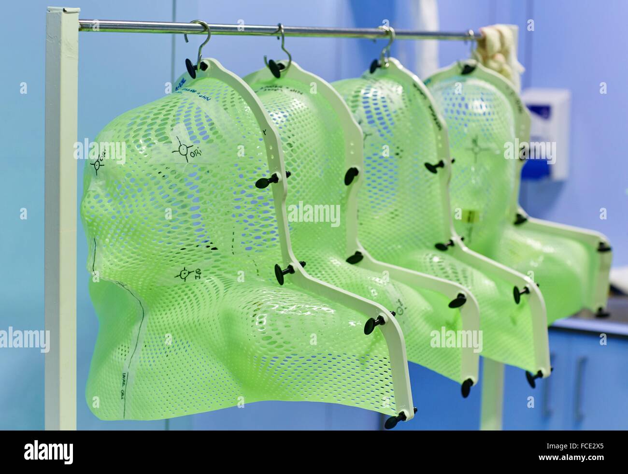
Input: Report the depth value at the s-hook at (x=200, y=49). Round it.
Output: about 5 ft
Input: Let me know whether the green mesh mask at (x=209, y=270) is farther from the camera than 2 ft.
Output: yes
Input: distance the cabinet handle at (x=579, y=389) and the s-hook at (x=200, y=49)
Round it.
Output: about 4 ft
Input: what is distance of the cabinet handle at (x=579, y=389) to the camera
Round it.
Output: about 8 ft
